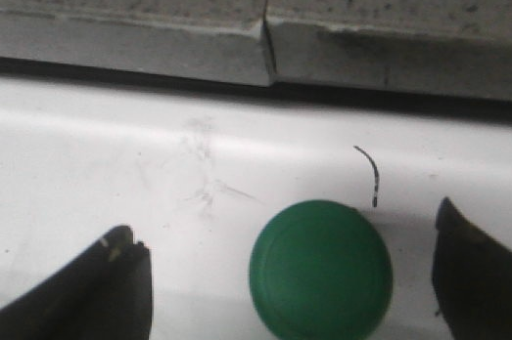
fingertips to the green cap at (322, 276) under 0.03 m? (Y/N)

Y.

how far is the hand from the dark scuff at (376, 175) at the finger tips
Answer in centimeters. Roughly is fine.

11 cm.

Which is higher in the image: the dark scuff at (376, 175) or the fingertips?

The dark scuff at (376, 175).

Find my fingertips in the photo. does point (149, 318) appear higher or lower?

Lower.

